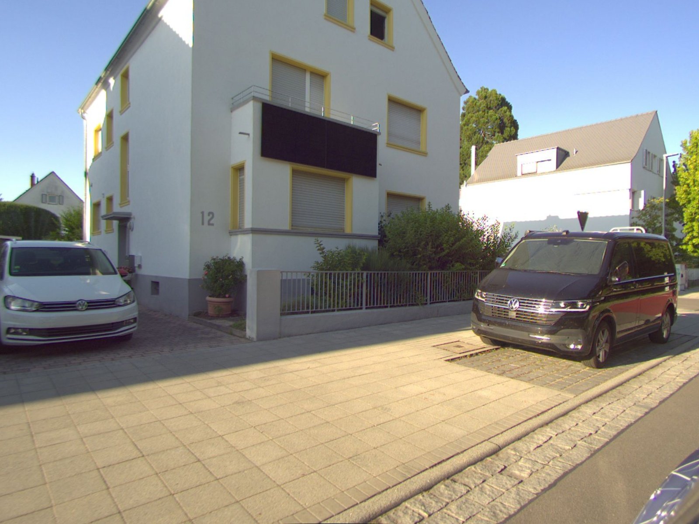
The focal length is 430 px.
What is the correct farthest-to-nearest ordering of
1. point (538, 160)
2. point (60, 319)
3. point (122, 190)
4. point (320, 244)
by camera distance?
point (538, 160)
point (122, 190)
point (320, 244)
point (60, 319)

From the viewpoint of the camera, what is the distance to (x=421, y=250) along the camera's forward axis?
10.3m

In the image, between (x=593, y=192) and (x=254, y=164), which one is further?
(x=593, y=192)

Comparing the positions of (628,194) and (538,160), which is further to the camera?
(538,160)

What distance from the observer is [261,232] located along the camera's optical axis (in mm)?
9407

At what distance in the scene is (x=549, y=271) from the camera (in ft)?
21.6

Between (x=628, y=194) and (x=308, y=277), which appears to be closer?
(x=308, y=277)

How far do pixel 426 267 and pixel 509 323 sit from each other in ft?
12.9

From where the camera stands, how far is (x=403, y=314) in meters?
9.51

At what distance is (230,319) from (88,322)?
3.04 metres

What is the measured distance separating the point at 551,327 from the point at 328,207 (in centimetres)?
630

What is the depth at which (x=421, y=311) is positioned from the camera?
993 cm

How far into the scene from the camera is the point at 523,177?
108 feet

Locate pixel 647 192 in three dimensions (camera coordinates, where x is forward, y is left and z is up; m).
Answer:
(29.72, -20.03, 4.49)

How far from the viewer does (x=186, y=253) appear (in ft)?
31.3

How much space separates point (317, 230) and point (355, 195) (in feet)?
5.20

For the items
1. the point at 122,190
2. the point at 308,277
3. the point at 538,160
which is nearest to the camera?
the point at 308,277

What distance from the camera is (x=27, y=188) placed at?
52247 millimetres

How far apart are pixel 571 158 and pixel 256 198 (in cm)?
2921

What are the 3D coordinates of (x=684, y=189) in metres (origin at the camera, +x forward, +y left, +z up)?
(31.10, -23.48, 4.89)

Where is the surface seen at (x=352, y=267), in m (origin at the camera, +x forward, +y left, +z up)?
(9.14, -0.06, -0.11)

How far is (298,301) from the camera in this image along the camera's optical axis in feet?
27.4

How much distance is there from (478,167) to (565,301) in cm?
3431
